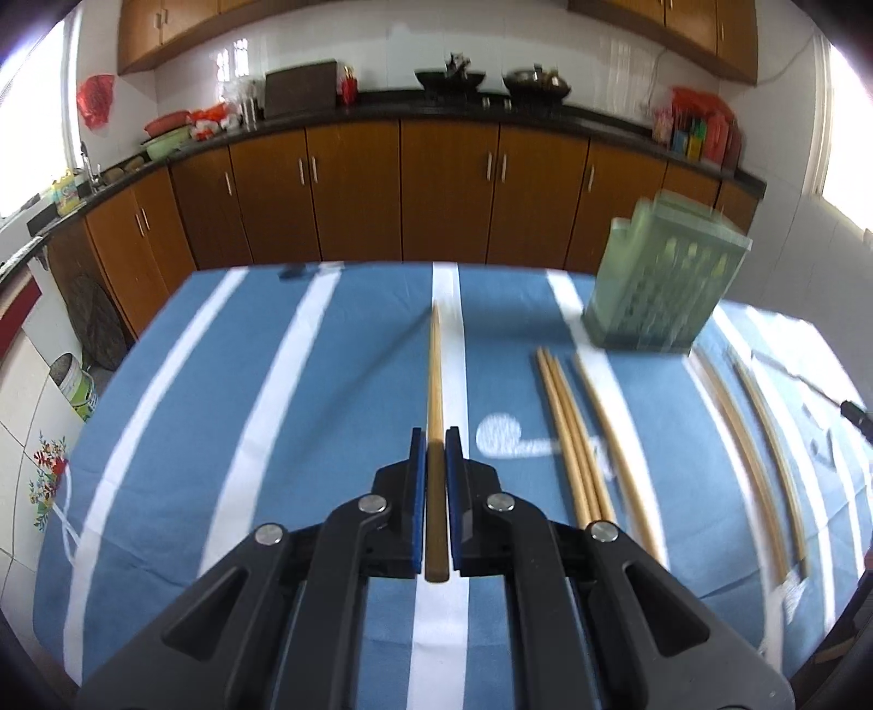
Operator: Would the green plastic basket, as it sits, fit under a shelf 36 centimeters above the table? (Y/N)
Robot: Y.
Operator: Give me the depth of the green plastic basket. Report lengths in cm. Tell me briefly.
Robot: The distance from the camera to the green plastic basket is 22.2 centimeters.
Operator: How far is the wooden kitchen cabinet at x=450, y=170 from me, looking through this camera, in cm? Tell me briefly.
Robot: The wooden kitchen cabinet at x=450, y=170 has a depth from the camera of 119.4 centimeters.
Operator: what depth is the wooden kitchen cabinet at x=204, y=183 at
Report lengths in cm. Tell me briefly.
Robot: The wooden kitchen cabinet at x=204, y=183 has a depth from the camera of 114.0 centimeters.
